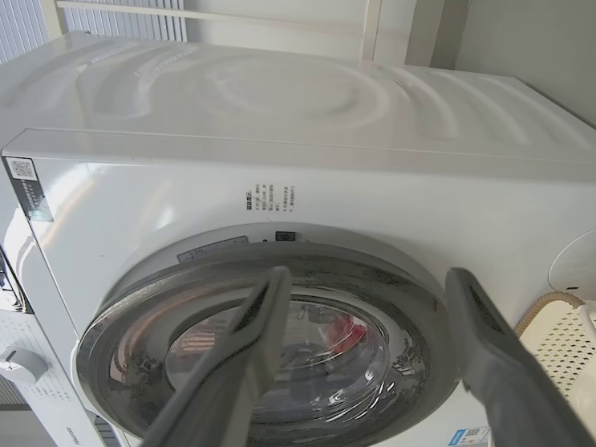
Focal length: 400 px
> Work out how far the spot at 397,388 is from the spot at 165,106. Give it in centimetres. Format: JSON
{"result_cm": 47.4}
> Between the spot at 363,440 and the spot at 160,176, which is nearer the lens? Format: JSON
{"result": "spot at 160,176"}
> Please determine how far apart the spot at 520,243 and the spot at 243,76 are. Give it in centimetres. Format: JSON
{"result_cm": 43.1}
> From the camera's point of view, which is nearer: the spot at 520,243 or the spot at 243,76? Format: JSON
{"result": "spot at 520,243"}
> The spot at 397,388 and the spot at 353,198: which one is nearer to the camera? Format: JSON
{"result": "spot at 353,198"}
